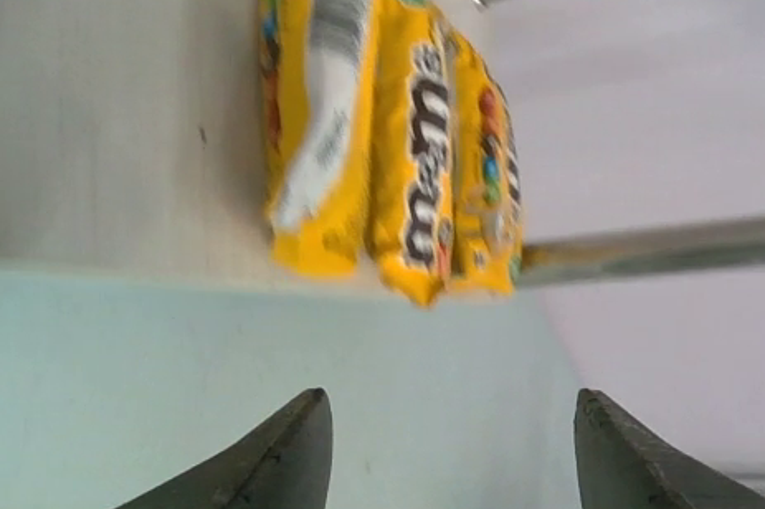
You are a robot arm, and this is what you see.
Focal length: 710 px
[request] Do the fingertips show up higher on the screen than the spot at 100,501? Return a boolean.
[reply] true
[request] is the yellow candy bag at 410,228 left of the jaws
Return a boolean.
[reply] true
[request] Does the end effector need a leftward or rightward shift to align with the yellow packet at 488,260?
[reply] right
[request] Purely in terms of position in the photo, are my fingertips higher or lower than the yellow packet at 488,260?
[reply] lower
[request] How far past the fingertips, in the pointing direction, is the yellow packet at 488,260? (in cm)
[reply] around 14.3 centimeters
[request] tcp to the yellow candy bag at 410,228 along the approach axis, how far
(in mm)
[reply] around 109 millimeters
